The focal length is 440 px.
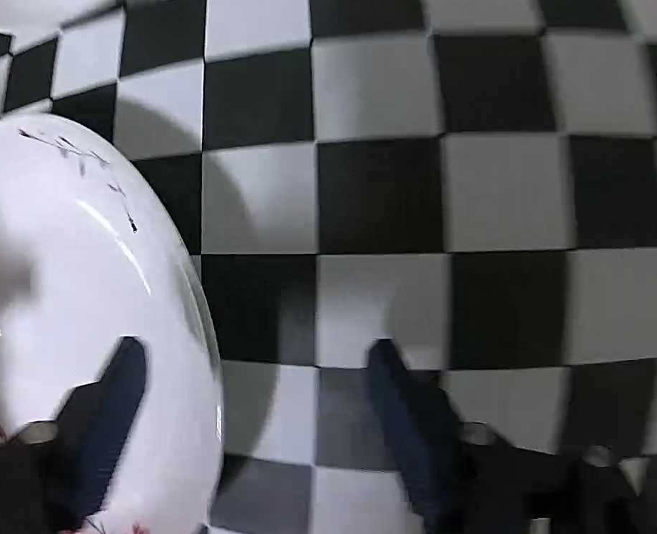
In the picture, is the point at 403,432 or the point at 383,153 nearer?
the point at 403,432

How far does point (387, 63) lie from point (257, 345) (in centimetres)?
10.6

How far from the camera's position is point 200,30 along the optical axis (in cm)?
14.9

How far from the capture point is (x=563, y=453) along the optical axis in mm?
129

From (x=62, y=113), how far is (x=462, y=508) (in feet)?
0.67

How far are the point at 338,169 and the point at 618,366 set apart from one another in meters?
0.12

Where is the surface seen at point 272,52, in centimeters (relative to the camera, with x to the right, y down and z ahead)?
(-1.8, -7.7, 14.4)

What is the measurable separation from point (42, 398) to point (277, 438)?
116 mm

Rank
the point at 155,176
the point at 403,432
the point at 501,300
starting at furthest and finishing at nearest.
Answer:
the point at 155,176, the point at 501,300, the point at 403,432

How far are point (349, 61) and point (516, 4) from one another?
68 millimetres

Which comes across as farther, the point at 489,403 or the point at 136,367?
the point at 489,403

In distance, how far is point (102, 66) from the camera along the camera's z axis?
0.16 m

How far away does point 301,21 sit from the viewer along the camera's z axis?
0.14 meters

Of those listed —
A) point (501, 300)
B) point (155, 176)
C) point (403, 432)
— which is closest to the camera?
point (403, 432)

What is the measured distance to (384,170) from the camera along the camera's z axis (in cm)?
13.8

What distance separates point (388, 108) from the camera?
0.452 ft

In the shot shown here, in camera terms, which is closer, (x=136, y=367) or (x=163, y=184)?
(x=136, y=367)

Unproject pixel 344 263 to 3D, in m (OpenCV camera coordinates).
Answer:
(0.005, -0.001, 0.141)

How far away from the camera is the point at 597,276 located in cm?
12.6

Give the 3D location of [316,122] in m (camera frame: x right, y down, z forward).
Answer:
(-0.003, -0.048, 0.142)

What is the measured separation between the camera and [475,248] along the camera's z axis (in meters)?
0.13

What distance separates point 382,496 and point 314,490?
0.080 ft

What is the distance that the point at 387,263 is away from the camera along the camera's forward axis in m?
0.14
